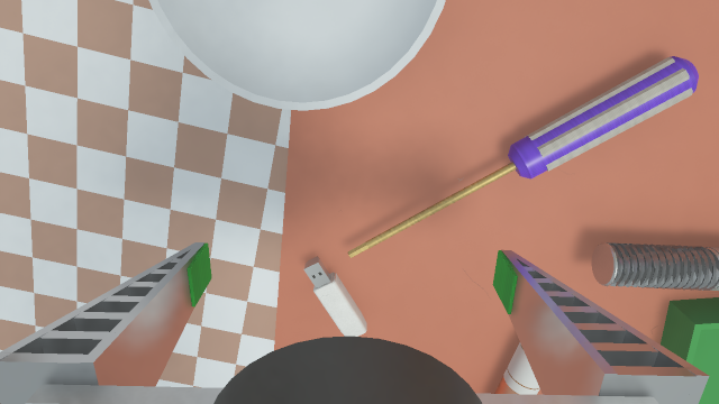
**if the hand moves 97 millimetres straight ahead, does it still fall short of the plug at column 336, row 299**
No

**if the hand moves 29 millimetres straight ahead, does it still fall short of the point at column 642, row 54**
Yes

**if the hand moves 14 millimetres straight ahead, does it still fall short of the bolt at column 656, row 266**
Yes

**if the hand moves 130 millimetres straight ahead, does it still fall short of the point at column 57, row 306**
No

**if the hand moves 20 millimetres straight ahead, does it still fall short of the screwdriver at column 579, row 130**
Yes

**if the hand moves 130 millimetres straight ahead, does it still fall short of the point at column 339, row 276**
No

